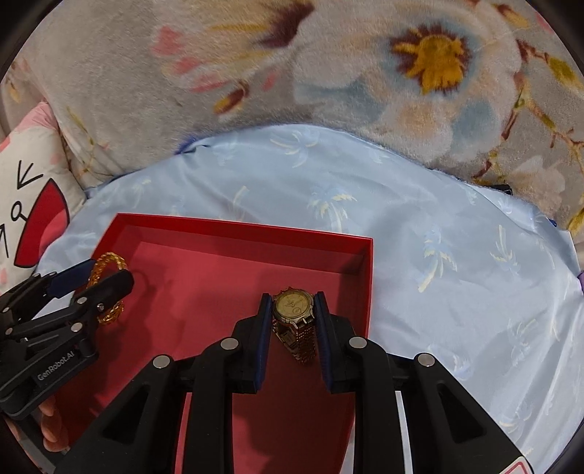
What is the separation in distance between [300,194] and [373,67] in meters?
0.133

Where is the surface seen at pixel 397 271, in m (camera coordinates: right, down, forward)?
(0.080, 0.020, 0.160)

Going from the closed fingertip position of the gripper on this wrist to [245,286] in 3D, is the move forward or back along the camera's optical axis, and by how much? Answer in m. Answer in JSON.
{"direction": "forward", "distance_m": 0.048}

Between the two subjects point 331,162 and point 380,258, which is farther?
point 331,162

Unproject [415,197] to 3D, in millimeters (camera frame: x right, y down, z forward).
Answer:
(106, -42, 174)

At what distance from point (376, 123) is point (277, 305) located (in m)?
0.188

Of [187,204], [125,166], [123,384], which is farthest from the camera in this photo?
[125,166]

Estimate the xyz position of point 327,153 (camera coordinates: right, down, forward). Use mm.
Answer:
(32, -86, 197)

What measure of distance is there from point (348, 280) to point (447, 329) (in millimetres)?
92

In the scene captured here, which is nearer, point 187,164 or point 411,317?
point 411,317

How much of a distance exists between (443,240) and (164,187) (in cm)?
30.9

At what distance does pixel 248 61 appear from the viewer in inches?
5.87

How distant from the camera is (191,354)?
5.87 inches

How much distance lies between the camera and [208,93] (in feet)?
0.611

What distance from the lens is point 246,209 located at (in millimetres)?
195

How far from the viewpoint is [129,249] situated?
202mm

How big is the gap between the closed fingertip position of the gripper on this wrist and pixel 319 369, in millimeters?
52

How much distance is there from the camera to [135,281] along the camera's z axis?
0.620 feet

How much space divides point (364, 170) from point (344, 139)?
0.125 ft

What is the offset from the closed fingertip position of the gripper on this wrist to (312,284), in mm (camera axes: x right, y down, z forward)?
(14, -7, 43)

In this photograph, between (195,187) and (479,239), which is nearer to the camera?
(479,239)

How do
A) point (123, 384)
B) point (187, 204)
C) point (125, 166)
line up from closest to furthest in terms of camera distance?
1. point (123, 384)
2. point (187, 204)
3. point (125, 166)

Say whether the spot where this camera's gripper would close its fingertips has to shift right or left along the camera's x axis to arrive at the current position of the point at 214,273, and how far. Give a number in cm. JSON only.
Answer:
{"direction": "left", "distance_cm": 6.9}

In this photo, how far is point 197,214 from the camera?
21.6 cm

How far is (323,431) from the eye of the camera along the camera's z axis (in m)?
0.113

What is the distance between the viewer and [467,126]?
0.149 m

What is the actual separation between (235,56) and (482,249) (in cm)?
28.2
